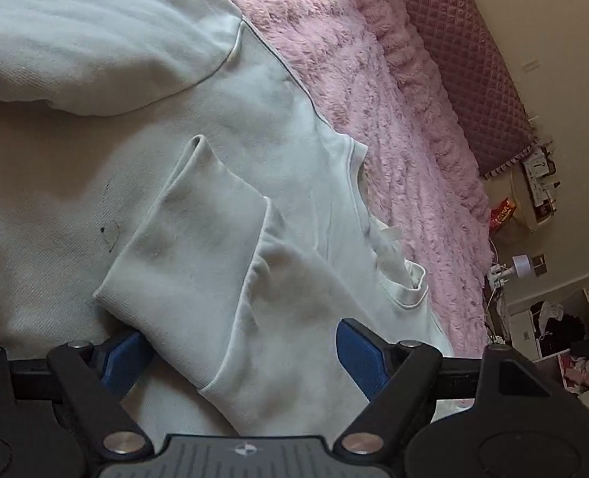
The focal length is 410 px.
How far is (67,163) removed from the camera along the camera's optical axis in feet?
0.389

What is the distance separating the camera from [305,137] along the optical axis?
0.303 meters

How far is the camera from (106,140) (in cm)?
13.7

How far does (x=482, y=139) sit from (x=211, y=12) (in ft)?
6.205

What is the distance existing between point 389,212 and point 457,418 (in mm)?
415

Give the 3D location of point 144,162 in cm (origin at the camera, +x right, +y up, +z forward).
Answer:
(-5.8, 3.0, 15.1)

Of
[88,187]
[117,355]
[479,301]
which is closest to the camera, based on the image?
[117,355]

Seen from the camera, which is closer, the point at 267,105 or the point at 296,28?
the point at 267,105

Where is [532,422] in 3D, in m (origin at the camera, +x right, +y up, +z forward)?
(0.046, -0.035, 0.062)

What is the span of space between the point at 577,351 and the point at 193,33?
283.5cm

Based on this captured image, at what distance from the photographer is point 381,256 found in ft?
1.255

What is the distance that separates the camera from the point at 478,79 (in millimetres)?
1689

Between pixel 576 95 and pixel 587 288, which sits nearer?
pixel 576 95

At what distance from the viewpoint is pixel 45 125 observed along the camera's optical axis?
0.114m

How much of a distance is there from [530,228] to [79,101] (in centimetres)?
240.9

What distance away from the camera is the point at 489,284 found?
152.1cm

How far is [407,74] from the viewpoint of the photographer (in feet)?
4.492

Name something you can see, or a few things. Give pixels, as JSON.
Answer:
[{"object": "cuff", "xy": [187, 241]}]
